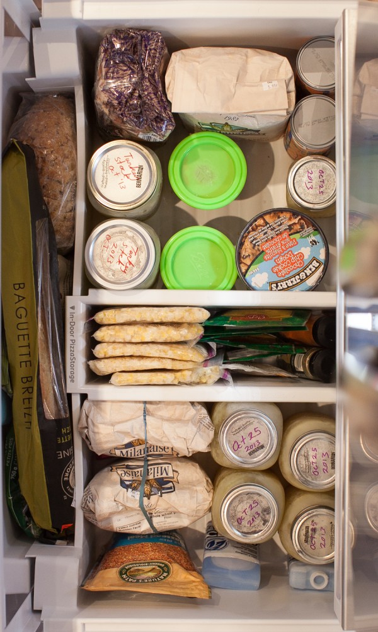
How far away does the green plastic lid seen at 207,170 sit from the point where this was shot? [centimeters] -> 77.2
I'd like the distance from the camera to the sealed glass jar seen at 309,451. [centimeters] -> 73.8
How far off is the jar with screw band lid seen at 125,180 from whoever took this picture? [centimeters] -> 73.7
